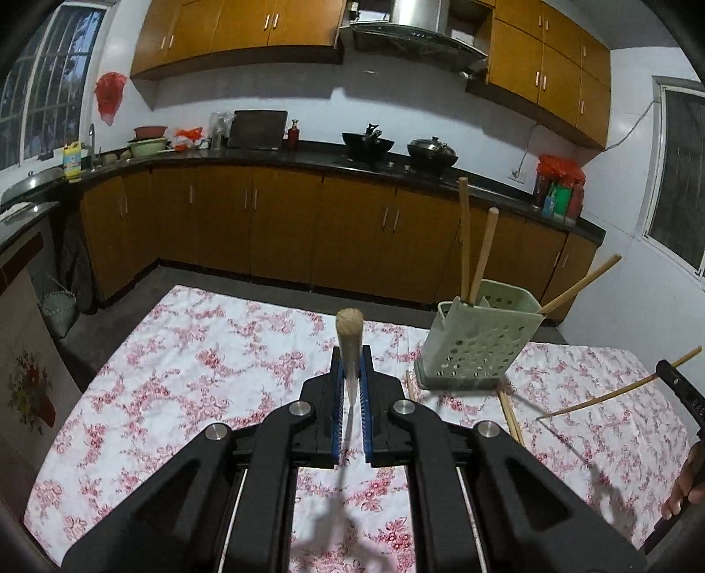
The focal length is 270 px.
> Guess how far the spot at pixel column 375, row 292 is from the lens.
Approximately 5.4 ft
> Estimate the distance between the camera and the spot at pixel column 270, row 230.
Approximately 4.8 ft
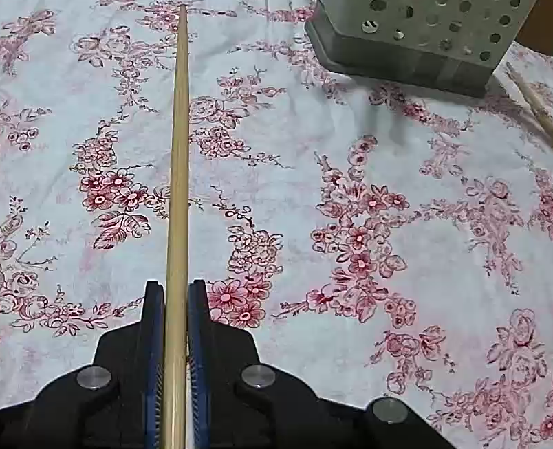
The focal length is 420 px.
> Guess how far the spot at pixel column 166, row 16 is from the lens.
Approximately 0.8 ft
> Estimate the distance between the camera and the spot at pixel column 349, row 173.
Approximately 0.6 ft
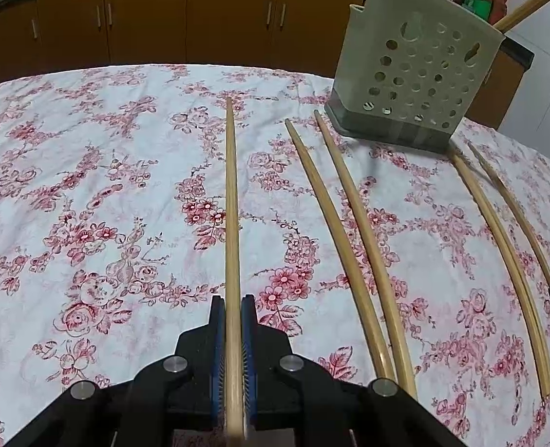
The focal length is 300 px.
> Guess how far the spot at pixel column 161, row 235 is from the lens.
Approximately 0.5 ft
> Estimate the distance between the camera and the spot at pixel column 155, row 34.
Approximately 3.6 ft
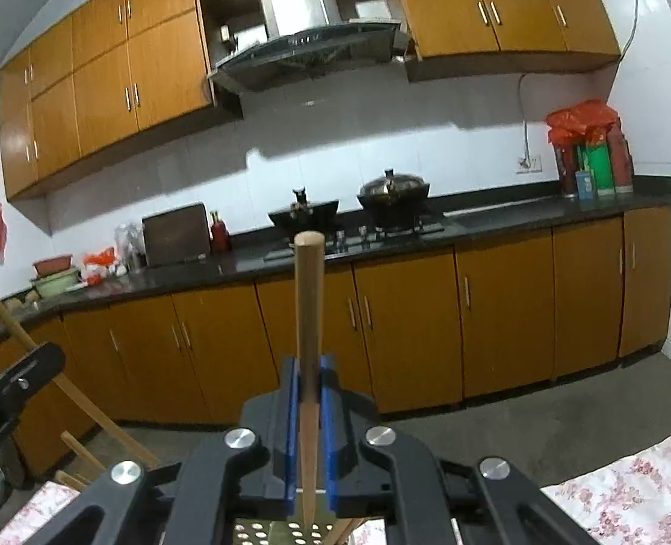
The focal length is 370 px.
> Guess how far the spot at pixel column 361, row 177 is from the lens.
Approximately 6.1 ft
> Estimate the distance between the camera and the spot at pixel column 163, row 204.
Approximately 6.5 ft
